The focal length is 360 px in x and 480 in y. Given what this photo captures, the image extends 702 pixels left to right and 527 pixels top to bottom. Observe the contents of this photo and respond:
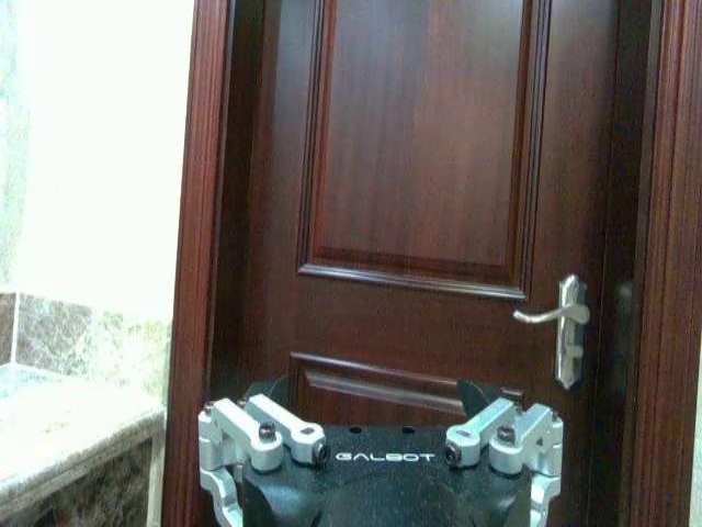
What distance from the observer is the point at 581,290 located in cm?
62.0

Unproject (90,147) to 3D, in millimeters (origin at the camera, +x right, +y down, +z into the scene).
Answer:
(-552, -185, 726)

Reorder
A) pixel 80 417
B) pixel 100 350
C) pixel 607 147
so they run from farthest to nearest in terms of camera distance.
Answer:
pixel 100 350, pixel 607 147, pixel 80 417

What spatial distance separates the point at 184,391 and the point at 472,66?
69.7 centimetres

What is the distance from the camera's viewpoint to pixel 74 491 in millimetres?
517

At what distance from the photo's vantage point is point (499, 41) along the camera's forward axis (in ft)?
2.162

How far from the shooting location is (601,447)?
58.0cm

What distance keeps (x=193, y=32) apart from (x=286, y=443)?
0.713 meters

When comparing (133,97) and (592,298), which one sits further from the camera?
(133,97)

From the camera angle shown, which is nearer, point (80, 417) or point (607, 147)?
point (80, 417)

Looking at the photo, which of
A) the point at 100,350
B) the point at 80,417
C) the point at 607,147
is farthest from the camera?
the point at 100,350

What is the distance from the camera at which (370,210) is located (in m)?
0.702

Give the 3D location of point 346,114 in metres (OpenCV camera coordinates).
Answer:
(-0.024, -0.231, 0.716)

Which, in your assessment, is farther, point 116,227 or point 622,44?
point 116,227

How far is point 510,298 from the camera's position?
25.50 inches

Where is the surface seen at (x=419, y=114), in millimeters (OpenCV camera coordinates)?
(119, -221, 687)

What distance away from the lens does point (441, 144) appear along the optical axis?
0.678 metres

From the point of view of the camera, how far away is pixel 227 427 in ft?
0.461

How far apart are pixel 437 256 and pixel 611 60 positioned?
392 mm

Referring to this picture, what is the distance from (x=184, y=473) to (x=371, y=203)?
1.673 feet

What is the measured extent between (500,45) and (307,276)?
492mm

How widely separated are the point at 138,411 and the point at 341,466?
64.0 cm

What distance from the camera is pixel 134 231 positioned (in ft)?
2.287
